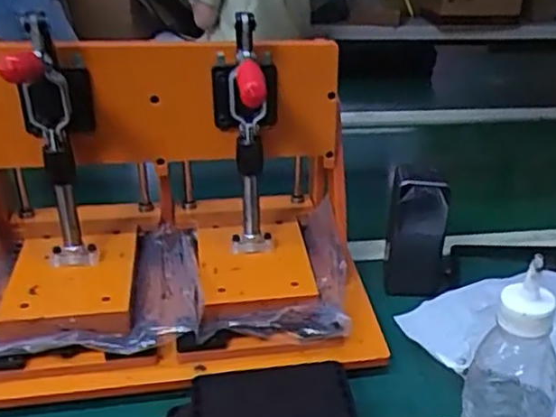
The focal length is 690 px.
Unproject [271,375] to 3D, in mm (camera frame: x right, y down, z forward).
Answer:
(-5, 134, 553)

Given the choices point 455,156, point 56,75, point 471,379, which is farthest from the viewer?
point 455,156

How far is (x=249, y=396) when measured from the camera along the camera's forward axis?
1.790 feet

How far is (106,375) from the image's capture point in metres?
0.592

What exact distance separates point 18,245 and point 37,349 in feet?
0.563

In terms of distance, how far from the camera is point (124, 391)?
1.934 ft

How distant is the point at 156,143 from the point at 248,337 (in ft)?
0.655

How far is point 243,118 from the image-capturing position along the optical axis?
0.623 meters

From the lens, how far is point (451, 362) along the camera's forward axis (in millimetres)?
589

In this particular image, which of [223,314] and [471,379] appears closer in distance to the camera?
[471,379]

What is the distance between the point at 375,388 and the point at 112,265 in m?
0.266

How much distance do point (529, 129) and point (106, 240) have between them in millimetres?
883

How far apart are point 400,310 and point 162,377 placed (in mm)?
225

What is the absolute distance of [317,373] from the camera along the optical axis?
1.805 ft

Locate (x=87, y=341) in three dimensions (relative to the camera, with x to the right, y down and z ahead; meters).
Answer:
(-0.155, 0.109, 0.587)

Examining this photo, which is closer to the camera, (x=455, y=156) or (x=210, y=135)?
(x=210, y=135)

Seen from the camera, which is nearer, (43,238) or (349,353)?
(349,353)

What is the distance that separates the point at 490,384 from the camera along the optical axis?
453 mm

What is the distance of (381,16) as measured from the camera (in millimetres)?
2833

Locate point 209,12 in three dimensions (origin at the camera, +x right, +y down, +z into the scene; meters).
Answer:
(-0.213, -0.624, 2.258)

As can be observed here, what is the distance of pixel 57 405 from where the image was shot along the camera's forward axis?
58.4 cm

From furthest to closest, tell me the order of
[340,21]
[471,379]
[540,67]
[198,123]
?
[340,21]
[540,67]
[198,123]
[471,379]

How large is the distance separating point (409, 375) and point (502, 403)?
159 millimetres
